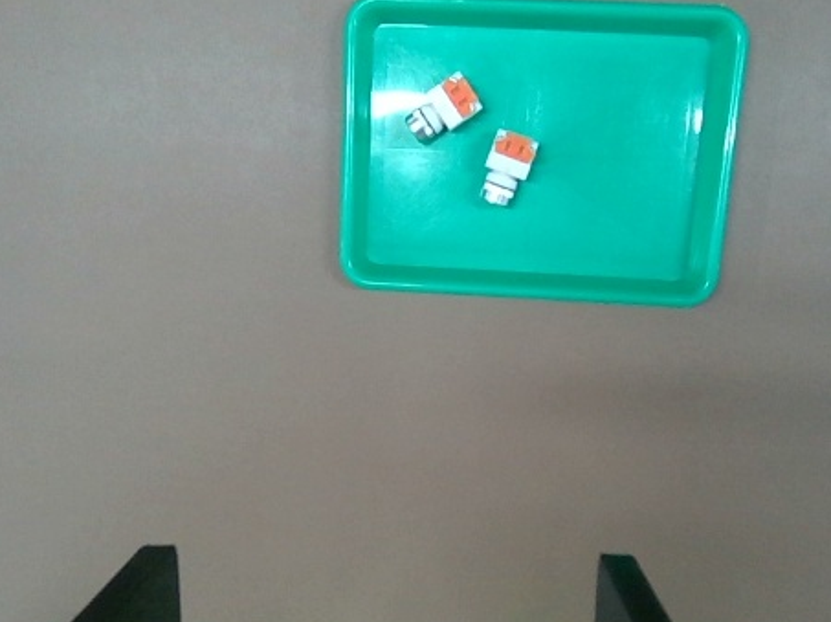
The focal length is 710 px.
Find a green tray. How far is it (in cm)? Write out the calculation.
Location: (538, 288)
Edge pixels: (341, 142), (735, 157)
Span in pixels = √((735 - 341)² + (157 - 142)²) = 394 px
True span ≈ 34.2 cm
Distance from the camera = focal length × true span / span in pixels = 710 × 34.2 / 394 = 61.6 cm
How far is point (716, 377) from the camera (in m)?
0.674
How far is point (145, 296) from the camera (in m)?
0.686
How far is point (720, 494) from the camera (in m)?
0.699
